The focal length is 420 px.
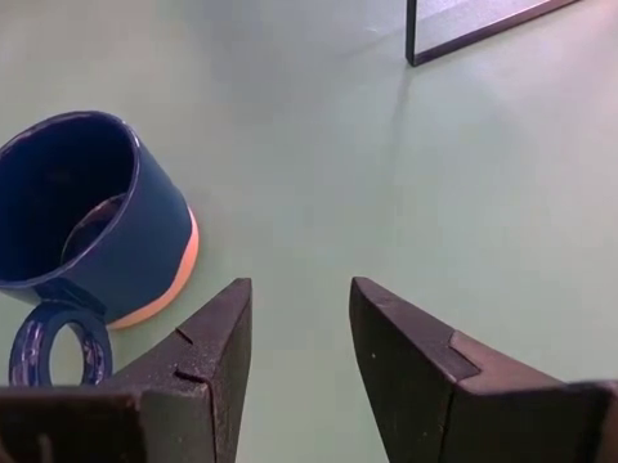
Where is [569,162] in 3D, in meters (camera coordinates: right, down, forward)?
(0.153, -0.041, 0.258)

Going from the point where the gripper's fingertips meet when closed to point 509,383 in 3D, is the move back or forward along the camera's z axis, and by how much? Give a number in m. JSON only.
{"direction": "back", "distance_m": 0.049}

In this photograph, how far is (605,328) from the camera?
213 mm

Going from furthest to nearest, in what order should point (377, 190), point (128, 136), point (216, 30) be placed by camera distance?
1. point (216, 30)
2. point (377, 190)
3. point (128, 136)

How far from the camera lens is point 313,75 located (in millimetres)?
328

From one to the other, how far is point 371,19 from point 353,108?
0.318 feet

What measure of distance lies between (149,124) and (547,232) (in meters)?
0.292

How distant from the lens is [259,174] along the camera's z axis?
0.291 meters

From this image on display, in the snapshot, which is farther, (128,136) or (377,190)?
(377,190)

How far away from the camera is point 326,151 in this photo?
29.1cm

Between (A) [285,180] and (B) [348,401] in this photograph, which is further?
(A) [285,180]

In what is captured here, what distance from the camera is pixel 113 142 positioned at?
9.08 inches

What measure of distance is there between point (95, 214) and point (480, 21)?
1.039 feet

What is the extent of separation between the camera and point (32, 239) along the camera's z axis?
24.2 centimetres

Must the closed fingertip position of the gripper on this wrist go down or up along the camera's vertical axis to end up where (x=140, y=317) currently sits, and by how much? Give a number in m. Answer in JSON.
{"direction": "down", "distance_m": 0.032}

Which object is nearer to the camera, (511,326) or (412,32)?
(511,326)

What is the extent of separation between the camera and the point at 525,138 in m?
0.271

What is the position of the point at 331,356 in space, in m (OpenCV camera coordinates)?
(0.012, 0.067, 0.225)

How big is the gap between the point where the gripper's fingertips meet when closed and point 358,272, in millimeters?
139

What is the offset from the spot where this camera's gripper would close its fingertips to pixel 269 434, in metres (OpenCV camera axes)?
(-0.021, 0.085, 0.102)

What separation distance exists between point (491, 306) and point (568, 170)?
9.8 cm

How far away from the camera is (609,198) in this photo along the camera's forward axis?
24.3 cm

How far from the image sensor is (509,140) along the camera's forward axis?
0.271 m

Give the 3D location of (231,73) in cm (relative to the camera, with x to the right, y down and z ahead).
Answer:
(-6.6, -13.2, 34.6)

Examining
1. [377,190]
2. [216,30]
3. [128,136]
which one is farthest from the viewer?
[216,30]

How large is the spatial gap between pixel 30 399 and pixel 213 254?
0.239 meters

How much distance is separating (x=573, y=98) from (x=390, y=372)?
27.2 cm
